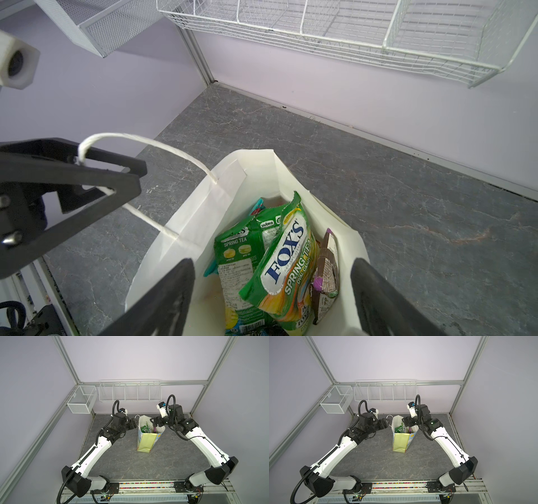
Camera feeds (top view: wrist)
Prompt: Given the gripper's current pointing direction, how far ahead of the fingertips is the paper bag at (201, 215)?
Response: Around 9.8 centimeters to go.

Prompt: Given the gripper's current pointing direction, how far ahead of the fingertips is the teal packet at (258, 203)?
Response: Around 17.6 centimeters to go.

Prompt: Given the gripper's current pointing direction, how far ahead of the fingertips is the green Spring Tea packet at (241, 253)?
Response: Around 12.3 centimeters to go.

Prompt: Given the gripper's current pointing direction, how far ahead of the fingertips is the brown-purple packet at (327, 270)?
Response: Around 8.5 centimeters to go.

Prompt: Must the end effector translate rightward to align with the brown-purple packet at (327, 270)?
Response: yes

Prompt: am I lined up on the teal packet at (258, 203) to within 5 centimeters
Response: no

